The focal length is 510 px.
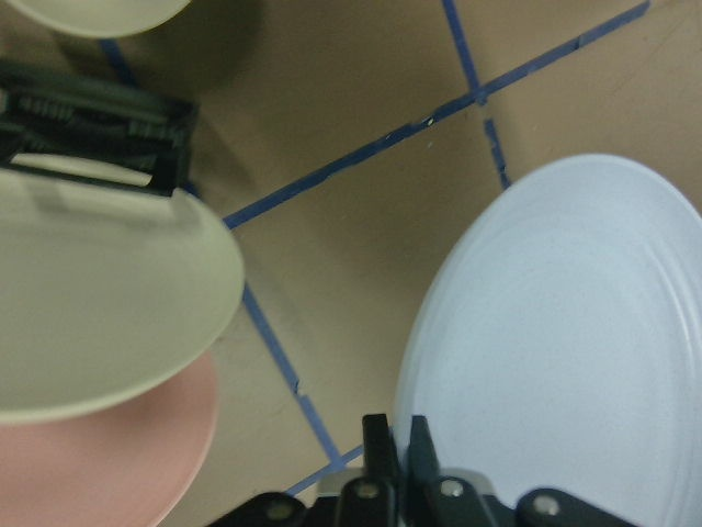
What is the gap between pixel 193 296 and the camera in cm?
30.3

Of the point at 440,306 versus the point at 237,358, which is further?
the point at 237,358

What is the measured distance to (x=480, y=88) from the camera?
0.42 metres

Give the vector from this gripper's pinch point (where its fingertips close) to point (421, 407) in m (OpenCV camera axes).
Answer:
(0.009, -0.011, 0.004)

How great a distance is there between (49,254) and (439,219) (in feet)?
0.94

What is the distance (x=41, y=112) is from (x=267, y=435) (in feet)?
0.96

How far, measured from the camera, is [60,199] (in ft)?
1.02

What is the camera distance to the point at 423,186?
421 millimetres

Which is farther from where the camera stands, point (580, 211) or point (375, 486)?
point (580, 211)

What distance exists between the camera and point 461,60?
1.327ft

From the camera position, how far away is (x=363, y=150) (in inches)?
15.60

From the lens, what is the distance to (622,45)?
1.458 ft

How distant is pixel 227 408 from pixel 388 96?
0.924ft

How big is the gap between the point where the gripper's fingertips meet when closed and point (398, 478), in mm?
32

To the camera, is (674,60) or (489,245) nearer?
(489,245)

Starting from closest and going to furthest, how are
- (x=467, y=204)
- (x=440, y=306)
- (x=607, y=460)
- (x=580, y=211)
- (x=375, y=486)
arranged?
(x=375, y=486) → (x=440, y=306) → (x=580, y=211) → (x=607, y=460) → (x=467, y=204)

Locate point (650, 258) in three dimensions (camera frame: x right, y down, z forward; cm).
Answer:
(12.2, -0.2, 21.0)

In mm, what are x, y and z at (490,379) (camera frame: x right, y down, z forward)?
(50, 43, 187)

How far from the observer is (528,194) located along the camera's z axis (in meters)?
0.17

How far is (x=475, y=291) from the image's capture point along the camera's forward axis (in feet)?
0.59

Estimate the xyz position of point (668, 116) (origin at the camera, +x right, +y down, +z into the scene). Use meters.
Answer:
(0.296, -0.138, 0.480)

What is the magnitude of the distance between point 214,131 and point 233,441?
9.89 inches

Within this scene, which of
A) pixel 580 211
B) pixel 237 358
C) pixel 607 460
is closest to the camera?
pixel 580 211

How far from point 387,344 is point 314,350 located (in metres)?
0.07

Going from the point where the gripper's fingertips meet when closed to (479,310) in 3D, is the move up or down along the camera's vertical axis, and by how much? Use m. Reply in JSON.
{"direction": "up", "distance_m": 0.041}

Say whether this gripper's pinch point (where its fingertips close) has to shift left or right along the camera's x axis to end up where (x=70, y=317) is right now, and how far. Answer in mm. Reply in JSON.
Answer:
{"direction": "left", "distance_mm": 174}

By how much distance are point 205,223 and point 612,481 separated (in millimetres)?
265
